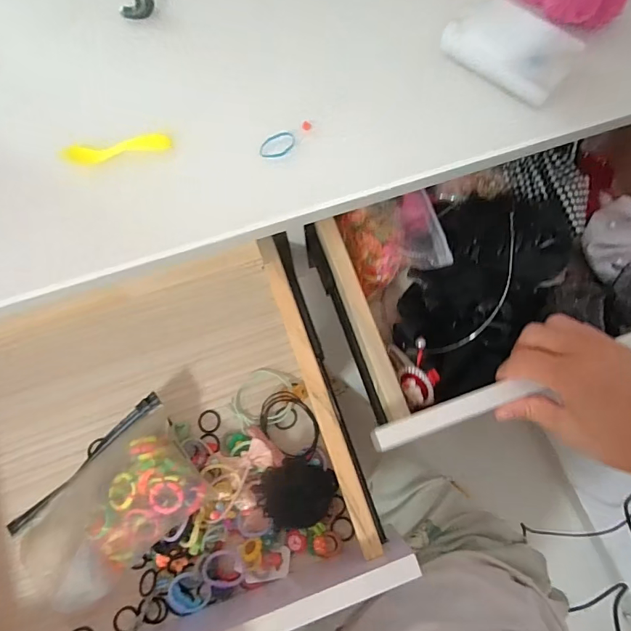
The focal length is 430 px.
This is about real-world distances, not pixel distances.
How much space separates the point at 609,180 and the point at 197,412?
0.484m

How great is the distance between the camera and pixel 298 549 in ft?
1.155

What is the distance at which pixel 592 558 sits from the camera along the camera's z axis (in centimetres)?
87.9

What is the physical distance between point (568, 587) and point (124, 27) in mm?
1265

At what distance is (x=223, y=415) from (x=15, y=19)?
1.178ft

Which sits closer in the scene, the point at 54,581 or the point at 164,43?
the point at 54,581

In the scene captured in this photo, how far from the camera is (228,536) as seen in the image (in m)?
0.365

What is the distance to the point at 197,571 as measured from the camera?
13.60 inches

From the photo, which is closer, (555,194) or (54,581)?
(54,581)

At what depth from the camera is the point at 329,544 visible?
1.162 feet

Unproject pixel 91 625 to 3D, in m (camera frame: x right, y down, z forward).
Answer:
(-0.184, 0.256, 0.350)

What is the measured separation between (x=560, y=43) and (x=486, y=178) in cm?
11.4

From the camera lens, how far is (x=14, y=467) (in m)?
0.390

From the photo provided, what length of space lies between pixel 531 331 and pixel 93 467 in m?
0.371

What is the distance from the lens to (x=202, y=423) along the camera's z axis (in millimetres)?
394

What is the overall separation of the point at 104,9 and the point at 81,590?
18.62 inches

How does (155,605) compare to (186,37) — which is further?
(186,37)

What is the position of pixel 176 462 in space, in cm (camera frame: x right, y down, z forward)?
(-11.2, 12.0, 35.0)

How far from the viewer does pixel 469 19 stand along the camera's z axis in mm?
362

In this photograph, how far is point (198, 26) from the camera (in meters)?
0.404

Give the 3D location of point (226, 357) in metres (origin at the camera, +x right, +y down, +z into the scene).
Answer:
(-0.084, 0.042, 0.413)
